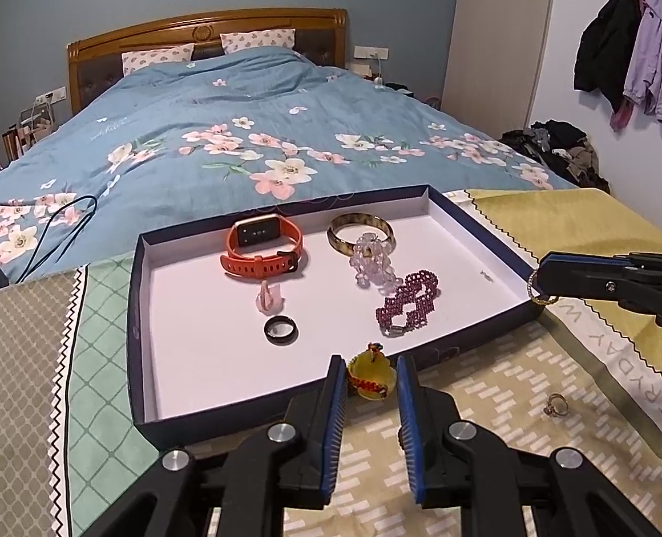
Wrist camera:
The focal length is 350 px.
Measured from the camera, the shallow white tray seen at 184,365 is 212 millimeters away.
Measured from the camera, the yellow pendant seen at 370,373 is 124 millimeters away.
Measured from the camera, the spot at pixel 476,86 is 2073 millimeters away.
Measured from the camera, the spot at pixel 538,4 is 1339 millimeters away.
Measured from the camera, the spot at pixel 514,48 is 1644 millimeters away.
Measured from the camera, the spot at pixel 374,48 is 2108 millimeters away.
